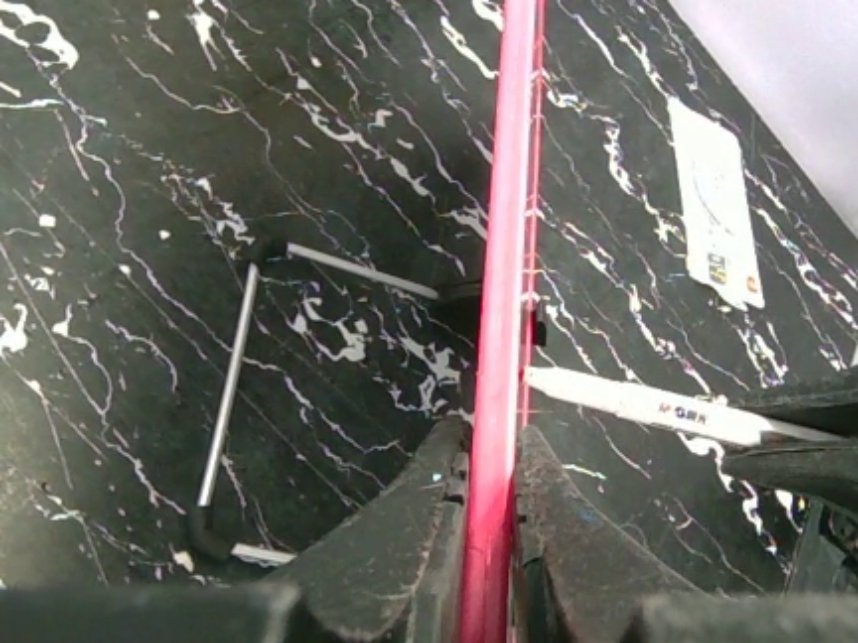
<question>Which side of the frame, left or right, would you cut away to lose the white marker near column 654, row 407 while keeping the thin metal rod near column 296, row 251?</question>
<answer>Right.</answer>
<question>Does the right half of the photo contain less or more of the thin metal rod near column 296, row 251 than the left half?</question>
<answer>Less.</answer>
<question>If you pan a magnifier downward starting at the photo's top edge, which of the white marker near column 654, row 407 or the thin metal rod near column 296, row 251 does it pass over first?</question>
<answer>The thin metal rod.</answer>
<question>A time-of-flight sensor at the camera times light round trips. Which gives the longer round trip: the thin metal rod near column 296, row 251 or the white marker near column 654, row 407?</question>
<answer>The thin metal rod.</answer>
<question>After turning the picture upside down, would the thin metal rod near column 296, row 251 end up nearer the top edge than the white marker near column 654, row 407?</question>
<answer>No.</answer>
